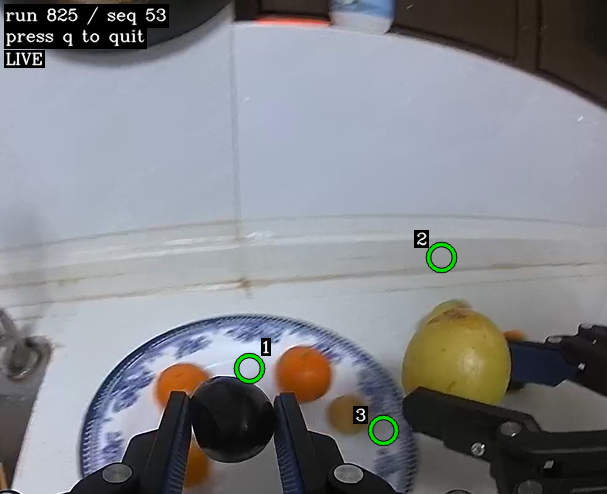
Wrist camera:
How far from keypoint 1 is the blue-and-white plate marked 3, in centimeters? ~11.0 cm
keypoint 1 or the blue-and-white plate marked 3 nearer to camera the blue-and-white plate marked 3
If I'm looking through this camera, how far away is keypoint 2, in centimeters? ~41.9 cm
